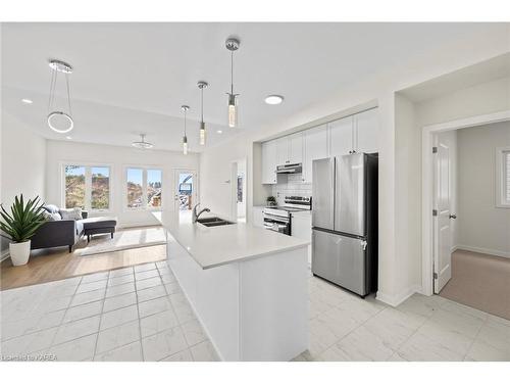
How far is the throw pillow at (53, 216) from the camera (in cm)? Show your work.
Edge pixels: (43, 214), (61, 218)
Real span ≈ 36.3 cm
Apparent span = √((61 − 43)² + (218 − 214)²) = 18 px
Focal length ≈ 210 px
Distance = focal length × real span ÷ apparent span = 210 × 36.3 ÷ 18 = 423.5 cm
